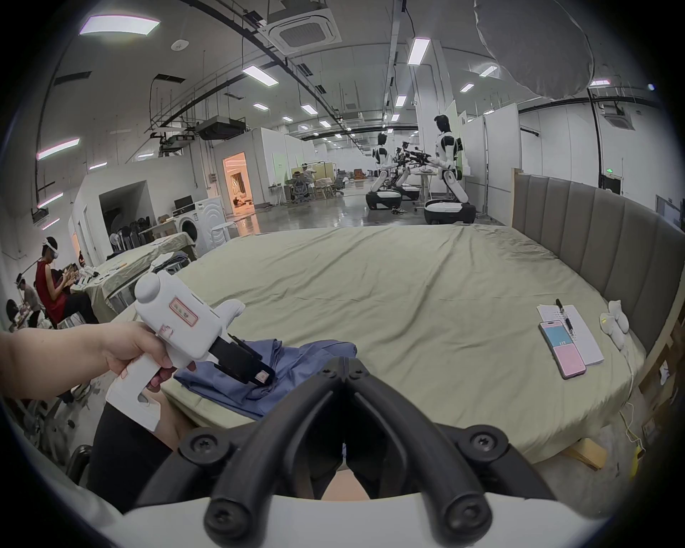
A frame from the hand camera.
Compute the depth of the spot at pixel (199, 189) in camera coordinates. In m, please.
6.20 metres.
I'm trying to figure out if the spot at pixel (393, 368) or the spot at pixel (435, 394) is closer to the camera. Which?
The spot at pixel (435, 394).
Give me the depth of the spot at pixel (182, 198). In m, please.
5.52 metres.
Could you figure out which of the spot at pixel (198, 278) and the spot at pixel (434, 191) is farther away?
The spot at pixel (434, 191).
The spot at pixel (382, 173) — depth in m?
3.71 metres.
